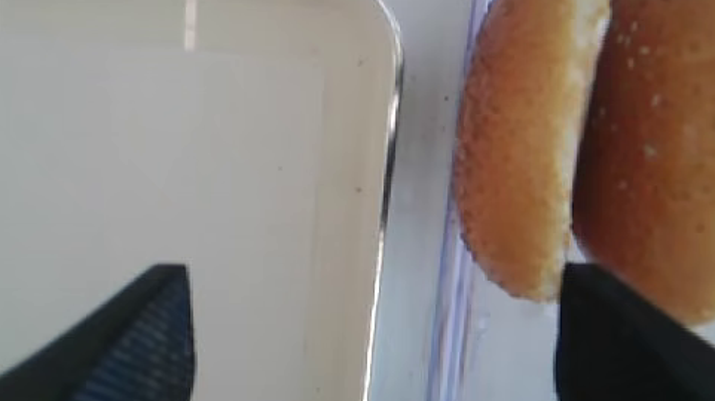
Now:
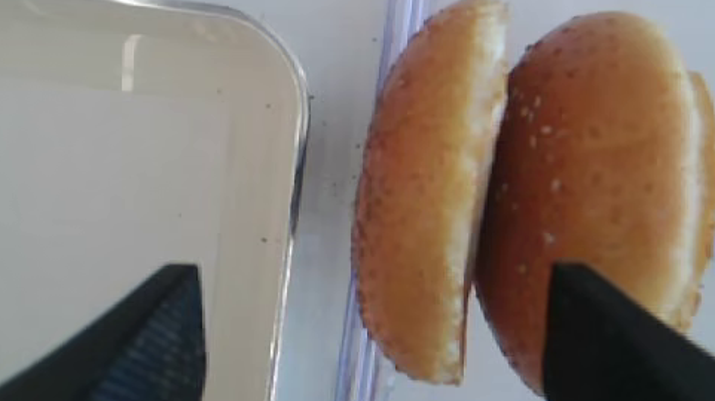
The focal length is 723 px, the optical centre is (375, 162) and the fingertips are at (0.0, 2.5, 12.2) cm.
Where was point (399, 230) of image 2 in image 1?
[507, 142]
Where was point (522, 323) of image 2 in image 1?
[623, 236]
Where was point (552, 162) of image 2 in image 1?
[651, 79]
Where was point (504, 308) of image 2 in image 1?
[603, 226]
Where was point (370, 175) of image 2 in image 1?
[477, 99]
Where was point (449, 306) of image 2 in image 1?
[558, 211]
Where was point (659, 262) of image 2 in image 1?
out of view
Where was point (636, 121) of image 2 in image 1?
out of view
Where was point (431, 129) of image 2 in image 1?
[537, 46]
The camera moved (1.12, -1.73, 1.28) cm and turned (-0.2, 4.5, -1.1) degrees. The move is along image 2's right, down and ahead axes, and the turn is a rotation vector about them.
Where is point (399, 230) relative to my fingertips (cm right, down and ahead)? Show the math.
Match in image 1: (507, 142)
Lens distortion: small
With the camera's turn undone = (507, 142) rotated by (0.2, -4.5, 1.1) degrees = (449, 142)
Shift in y = 142 - 230 = -88 px
Pixels from centre = 142 - 162 = -20 px
Depth = (focal length * move down - pixels from centre * move ahead) / shift = (723 * (-1.73) - (-20) * 1.28) / (-88) = (-1250.79 - (-25.6)) / (-88) = -1225.19 / (-88) = 13.9 cm
Right of the camera = (x - centre x) * depth / focal length = (399 - 375) * 13.9 / 723 = 0.5 cm
Down from the camera = (y - centre y) * depth / focal length = (230 - 162) * 13.9 / 723 = 1.3 cm
Offset = (right, down, depth) - fingertips = (0.5, 1.3, 13.9) - (0.0, 2.5, 12.2) = (0.5, -1.2, 1.7) cm
Would closing now pinch that exact spot? no
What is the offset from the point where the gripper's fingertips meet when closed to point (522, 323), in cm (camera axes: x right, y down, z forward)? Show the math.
Match in image 1: (623, 236)
Lens distortion: small
With the camera's turn undone = (623, 236) rotated by (0.2, -4.5, 1.1) degrees = (560, 236)
Shift in y = 236 - 323 = -87 px
Pixels from centre = 236 - 162 = 74 px
Depth = (focal length * move down - pixels from centre * move ahead) / shift = (723 * (-1.73) - 74 * 1.28) / (-87) = (-1250.79 - 94.72) / (-87) = -1345.51 / (-87) = 15.5 cm
Right of the camera = (x - centre x) * depth / focal length = (522 - 375) * 15.5 / 723 = 3.2 cm
Down from the camera = (y - centre y) * depth / focal length = (323 - 162) * 15.5 / 723 = 3.5 cm
Offset = (right, down, depth) - fingertips = (3.2, 3.5, 15.5) - (0.0, 2.5, 12.2) = (3.2, 1.0, 3.3) cm
Would closing now pinch that exact spot? no
